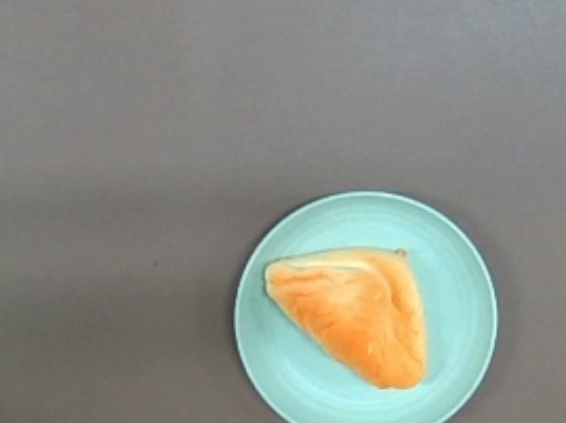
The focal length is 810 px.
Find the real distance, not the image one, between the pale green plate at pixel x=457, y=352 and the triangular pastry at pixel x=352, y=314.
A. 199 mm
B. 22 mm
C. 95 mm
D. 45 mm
C.
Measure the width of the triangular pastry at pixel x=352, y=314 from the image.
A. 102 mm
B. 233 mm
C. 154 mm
A.
